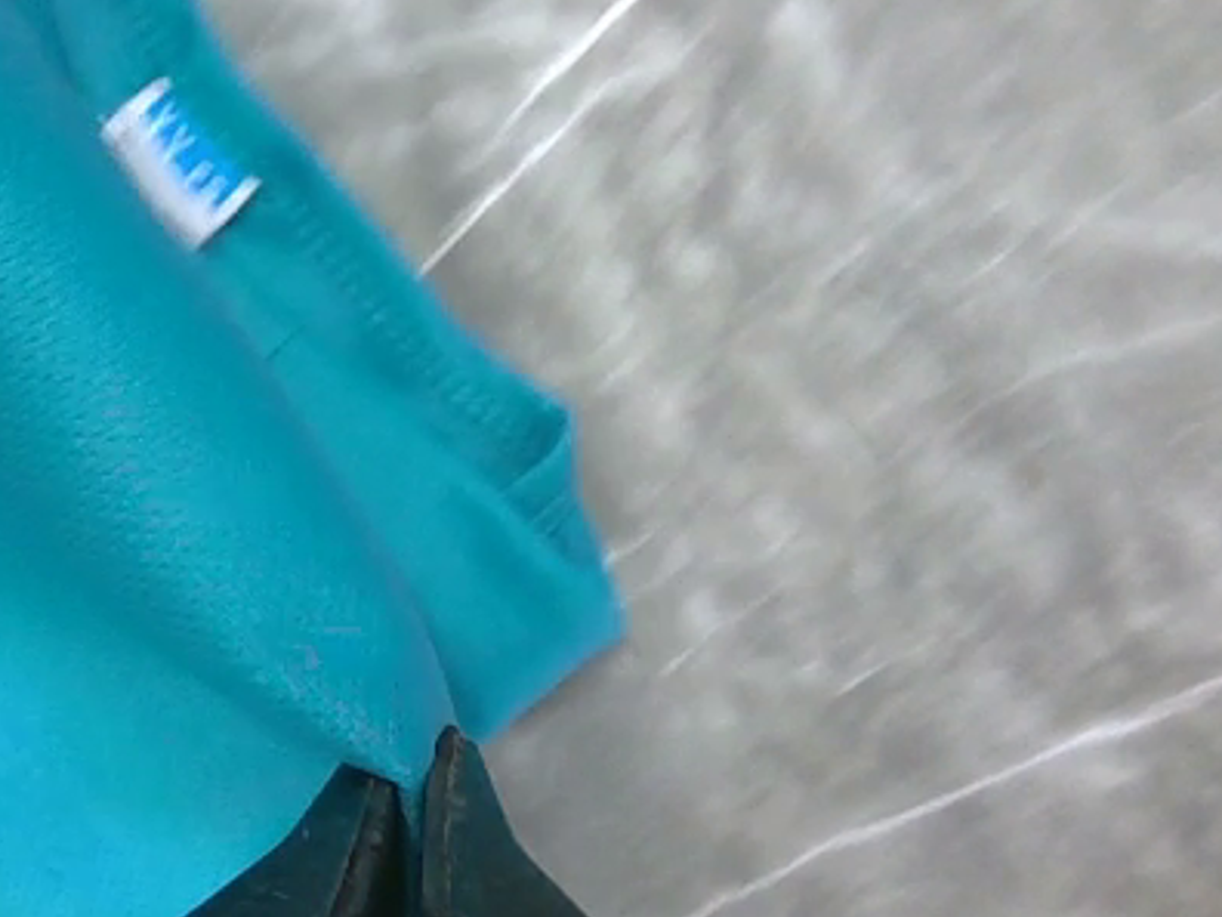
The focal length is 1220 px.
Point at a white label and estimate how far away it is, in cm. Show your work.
Pixel: (180, 162)
Endpoints: (122, 102), (230, 221)
Size in the image = sqrt((230 - 122)**2 + (221 - 102)**2) = 161 px
Physical size ~ 2.8 cm
Distance = focal length * physical size / size in the image = 1220 * 2.8 / 161 = 21.2 cm
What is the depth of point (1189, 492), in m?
0.25
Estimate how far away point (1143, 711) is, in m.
0.26
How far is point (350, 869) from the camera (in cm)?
10.1
